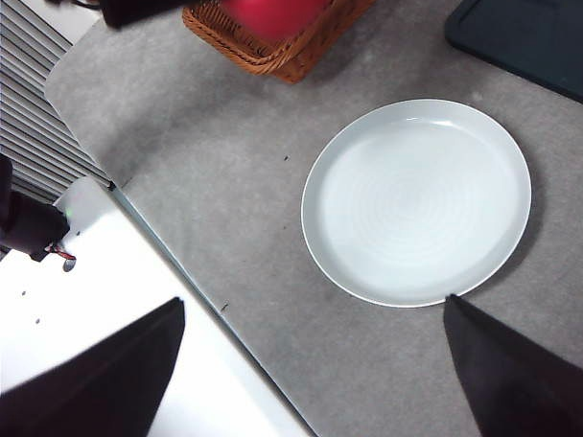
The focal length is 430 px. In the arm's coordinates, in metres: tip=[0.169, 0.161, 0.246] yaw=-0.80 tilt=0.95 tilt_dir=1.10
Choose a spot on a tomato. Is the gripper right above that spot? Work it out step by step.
Tomato: at (275, 10)
Going straight down, the gripper lands at: (445, 393)
Gap right in the image: about -0.047 m
Gap up in the image: about 0.204 m
Image right, in the arm's axes = (cos(yaw), sin(yaw)) = (cos(-0.80), sin(-0.80)) = (0.697, -0.717)
Image up, in the arm's axes = (-sin(yaw), cos(yaw)) = (0.717, 0.697)
Move = gap right * image right + gap up * image up = -0.047 * (0.697, -0.717) + 0.204 * (0.717, 0.697) = (0.114, 0.176) m
Goal = tip + move = (0.169, 0.161) + (0.114, 0.176) = (0.283, 0.337) m
Distance to move = sqrt(0.114^2 + 0.176^2) = 0.210 m
Lined up (within 0.02 m)? 0.210 >= 0.02, so no
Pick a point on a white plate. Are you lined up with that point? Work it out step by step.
White plate: at (416, 196)
Going straight down, the gripper lands at: (445, 393)
Gap right in the image: about -0.001 m
Gap up in the image: about 0.151 m
Image right, in the arm's axes = (cos(yaw), sin(yaw)) = (cos(-0.80), sin(-0.80)) = (0.697, -0.717)
Image up, in the arm's axes = (-sin(yaw), cos(yaw)) = (0.717, 0.697)
Move = gap right * image right + gap up * image up = -0.001 * (0.697, -0.717) + 0.151 * (0.717, 0.697) = (0.108, 0.106) m
Goal = tip + move = (0.169, 0.161) + (0.108, 0.106) = (0.277, 0.267) m
Distance to move = sqrt(0.108^2 + 0.106^2) = 0.151 m
Lined up (within 0.02 m)? 0.151 >= 0.02, so no
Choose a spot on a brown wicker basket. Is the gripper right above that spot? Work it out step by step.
Brown wicker basket: at (289, 58)
Going straight down, the gripper lands at: (445, 393)
Gap right in the image: about -0.096 m
Gap up in the image: about 0.295 m
Image right, in the arm's axes = (cos(yaw), sin(yaw)) = (cos(-0.80), sin(-0.80)) = (0.697, -0.717)
Image up, in the arm's axes = (-sin(yaw), cos(yaw)) = (0.717, 0.697)
Move = gap right * image right + gap up * image up = -0.096 * (0.697, -0.717) + 0.295 * (0.717, 0.697) = (0.145, 0.274) m
Goal = tip + move = (0.169, 0.161) + (0.145, 0.274) = (0.314, 0.435) m
Distance to move = sqrt(0.145^2 + 0.274^2) = 0.310 m
Lined up (within 0.02 m)? 0.310 >= 0.02, so no
